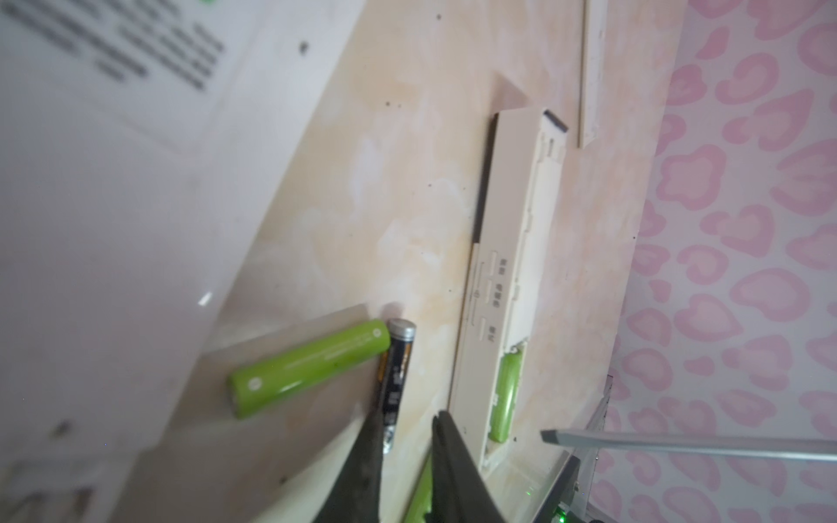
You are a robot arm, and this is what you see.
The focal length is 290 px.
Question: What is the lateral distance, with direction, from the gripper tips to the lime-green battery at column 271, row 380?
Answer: left by 3.1cm

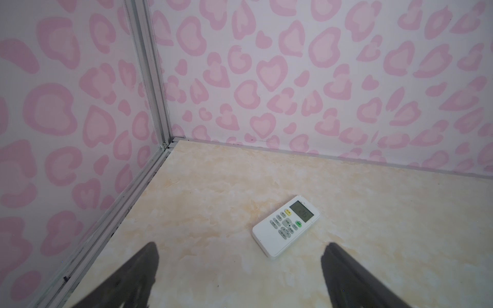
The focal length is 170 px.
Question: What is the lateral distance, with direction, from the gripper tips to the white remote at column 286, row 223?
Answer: right by 8.4cm

